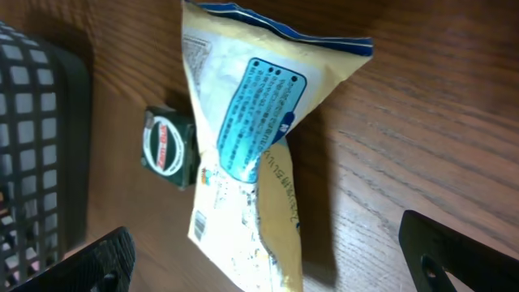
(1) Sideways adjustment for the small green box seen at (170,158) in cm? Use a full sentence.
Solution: Lining my fingers up with the small green box takes a sideways move of 8.0 cm to the left.
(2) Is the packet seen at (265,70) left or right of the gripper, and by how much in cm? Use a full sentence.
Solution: Lining my fingers up with the packet seen at (265,70) takes a sideways move of 0.4 cm to the right.
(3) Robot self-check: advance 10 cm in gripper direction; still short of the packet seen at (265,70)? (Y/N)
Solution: N
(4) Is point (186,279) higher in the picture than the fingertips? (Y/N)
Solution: N.
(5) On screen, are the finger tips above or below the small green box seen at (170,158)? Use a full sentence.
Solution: The finger tips appear below the small green box seen at (170,158) in the image.
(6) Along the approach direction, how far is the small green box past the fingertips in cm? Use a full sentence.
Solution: The along-axis distance from the fingertips to the small green box works out to 14.2 cm.
